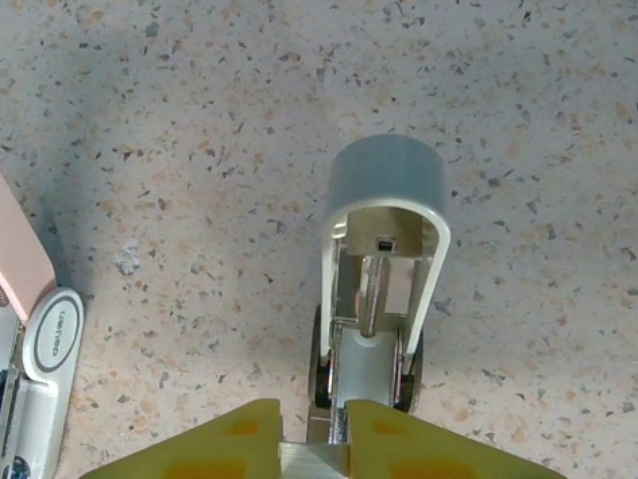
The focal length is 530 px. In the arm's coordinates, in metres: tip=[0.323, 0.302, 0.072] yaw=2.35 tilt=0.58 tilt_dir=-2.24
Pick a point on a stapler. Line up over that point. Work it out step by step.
Stapler: at (7, 325)
Where the gripper would land: (327, 390)
Gap right in the image ≈ -0.082 m
Gap up in the image ≈ 0.016 m
Image right, in the arm's axes = (cos(yaw), sin(yaw)) = (cos(2.35), sin(2.35)) = (-0.703, 0.711)
Image up, in the arm's axes = (-sin(yaw), cos(yaw)) = (-0.711, -0.703)
Move = gap right × image right + gap up × image up = -0.082 × (-0.703, 0.711) + 0.016 × (-0.711, -0.703) = (0.046, -0.070) m
Target = tip + move = (0.323, 0.302) + (0.046, -0.070) = (0.369, 0.232) m
Length of the move = √(0.046² + (-0.070)²) = 0.084 m
Already lined up (within 0.02 m)? 0.084 ≥ 0.02, so no
